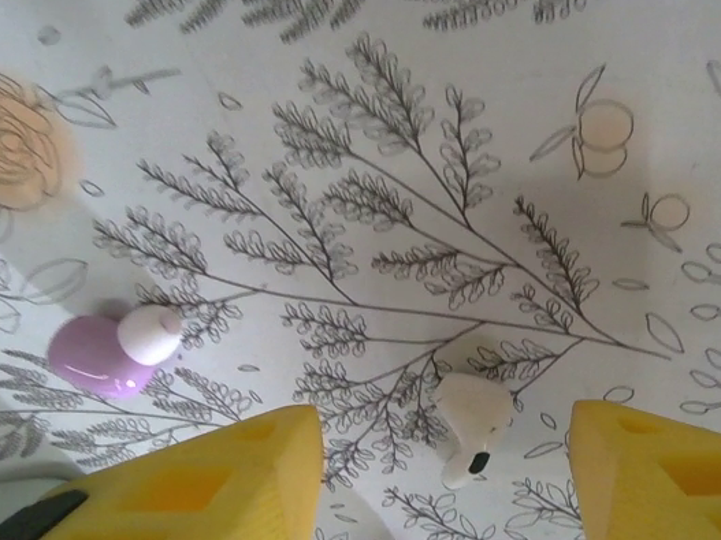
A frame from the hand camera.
Prompt: To swap the lilac earbud at (106, 356) and the white stemmed earbud at (474, 403), which way should someone at the camera slide the white stemmed earbud at (474, 403), right or left?
Response: Left.

Prompt: If the image were flipped only top to bottom, which side of the white stemmed earbud at (474, 403) would the lilac earbud at (106, 356) be on, left or right?
Response: Left.

